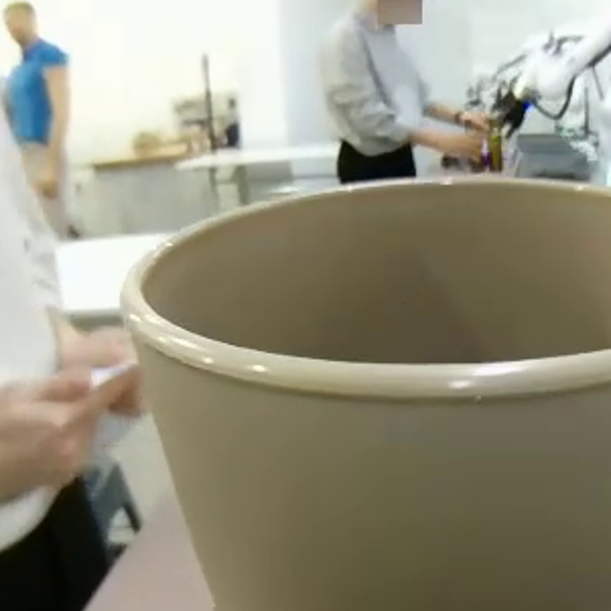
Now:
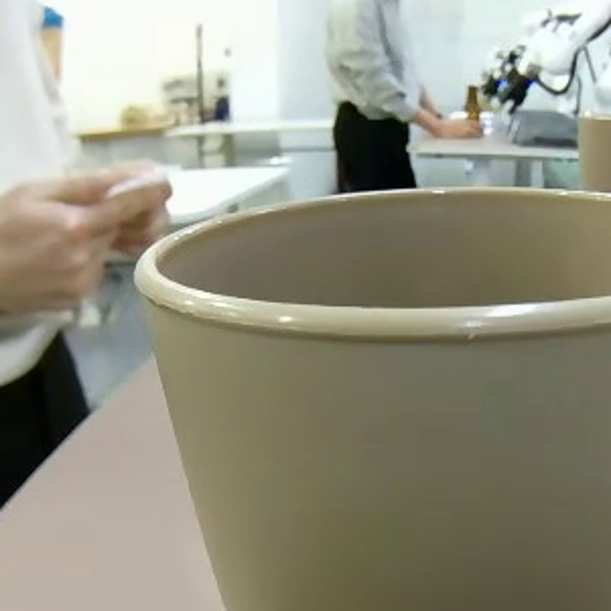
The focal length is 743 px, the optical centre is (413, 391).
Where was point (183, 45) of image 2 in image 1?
[191, 71]
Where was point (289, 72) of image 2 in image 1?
[297, 95]
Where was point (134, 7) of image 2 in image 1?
[141, 34]
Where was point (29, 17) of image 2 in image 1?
[7, 176]
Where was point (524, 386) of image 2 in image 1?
moved
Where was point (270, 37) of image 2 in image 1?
[277, 62]
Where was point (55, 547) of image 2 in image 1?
out of view
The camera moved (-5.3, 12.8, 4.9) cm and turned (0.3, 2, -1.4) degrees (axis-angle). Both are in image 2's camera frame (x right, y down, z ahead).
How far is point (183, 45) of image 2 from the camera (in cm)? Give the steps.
In image 1: (191, 71)
Lens distortion: too large to triangulate
Estimated depth ≈ 388.1 cm
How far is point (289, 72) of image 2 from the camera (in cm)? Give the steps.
In image 1: (297, 95)
Lens distortion: too large to triangulate
Estimated depth ≈ 380.0 cm
